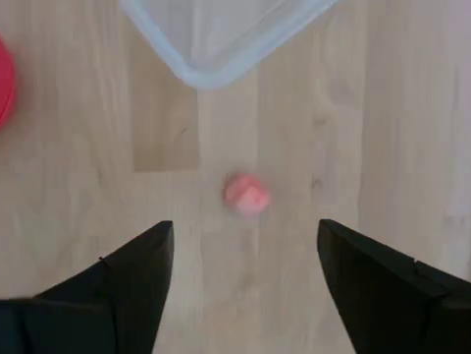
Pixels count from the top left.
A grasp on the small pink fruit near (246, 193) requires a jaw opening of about 33 millimetres.
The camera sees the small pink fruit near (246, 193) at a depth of 231 millimetres.
